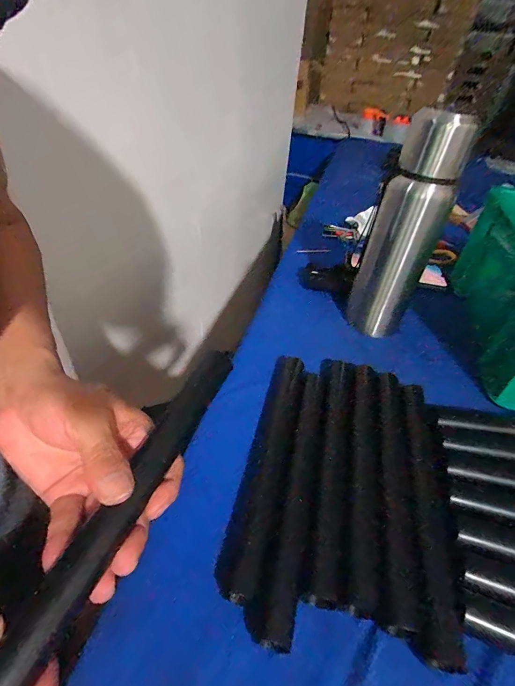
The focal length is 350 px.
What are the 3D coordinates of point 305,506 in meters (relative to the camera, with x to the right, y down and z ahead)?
(0.038, 0.129, 0.276)

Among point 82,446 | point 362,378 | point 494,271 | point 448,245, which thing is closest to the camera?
point 82,446

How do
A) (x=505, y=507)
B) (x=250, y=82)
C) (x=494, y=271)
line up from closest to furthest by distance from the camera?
(x=505, y=507) < (x=494, y=271) < (x=250, y=82)

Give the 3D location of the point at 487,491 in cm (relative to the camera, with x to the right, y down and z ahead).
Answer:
(18.9, 12.2, 28.7)

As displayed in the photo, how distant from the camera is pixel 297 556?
25.0cm

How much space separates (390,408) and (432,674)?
0.612 ft

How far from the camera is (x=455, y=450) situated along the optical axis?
31.5cm

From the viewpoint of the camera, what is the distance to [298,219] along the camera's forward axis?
3.679ft

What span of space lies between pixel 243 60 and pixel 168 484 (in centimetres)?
105.0

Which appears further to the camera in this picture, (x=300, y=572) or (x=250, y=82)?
(x=250, y=82)

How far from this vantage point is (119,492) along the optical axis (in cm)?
19.4

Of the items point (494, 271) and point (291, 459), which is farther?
point (494, 271)

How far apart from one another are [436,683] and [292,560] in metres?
0.10

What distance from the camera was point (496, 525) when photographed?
0.27 m

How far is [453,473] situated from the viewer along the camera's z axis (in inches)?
11.68

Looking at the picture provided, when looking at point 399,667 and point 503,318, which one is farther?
point 503,318

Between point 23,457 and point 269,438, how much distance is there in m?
0.19

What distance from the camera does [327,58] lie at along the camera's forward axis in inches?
80.88

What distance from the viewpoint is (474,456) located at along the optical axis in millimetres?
311

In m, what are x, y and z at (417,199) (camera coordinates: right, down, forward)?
(0.153, -0.137, 0.334)

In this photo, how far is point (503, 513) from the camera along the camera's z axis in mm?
275

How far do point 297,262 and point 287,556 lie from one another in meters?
0.42

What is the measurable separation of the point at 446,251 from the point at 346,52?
216.1cm
